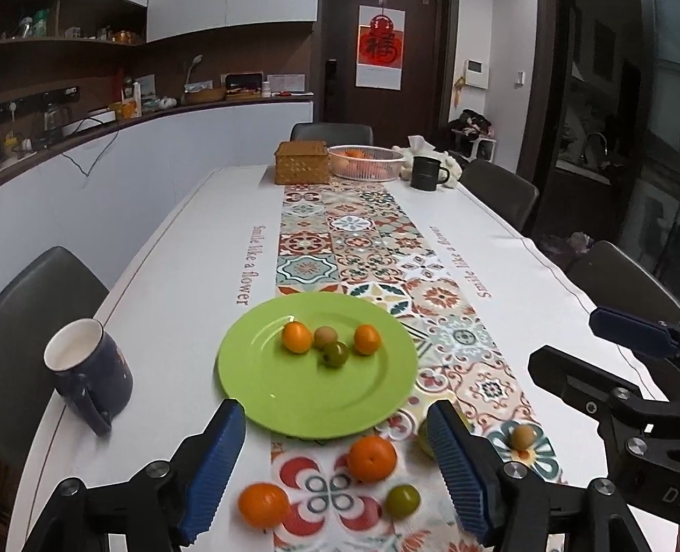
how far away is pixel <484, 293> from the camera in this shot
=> 0.51 m
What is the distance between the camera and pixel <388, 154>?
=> 1.13 m
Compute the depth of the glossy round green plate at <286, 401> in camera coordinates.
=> 0.31 m
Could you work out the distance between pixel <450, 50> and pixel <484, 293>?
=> 2.23 m
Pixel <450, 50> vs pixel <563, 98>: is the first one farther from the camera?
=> Yes
